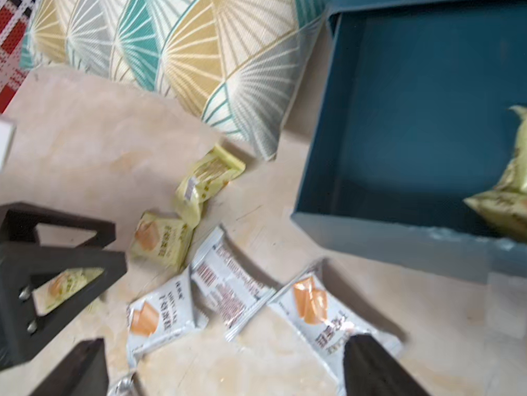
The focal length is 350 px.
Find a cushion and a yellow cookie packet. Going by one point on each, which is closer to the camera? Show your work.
Cushion: pixel (180, 2), depth ~ 30.3 cm
Yellow cookie packet: pixel (218, 167), depth ~ 35.2 cm
Comparison: 30.3 < 35.2
Closer to the camera: cushion
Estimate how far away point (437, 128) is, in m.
0.219
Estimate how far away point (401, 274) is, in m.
0.266
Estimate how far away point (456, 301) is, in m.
0.245
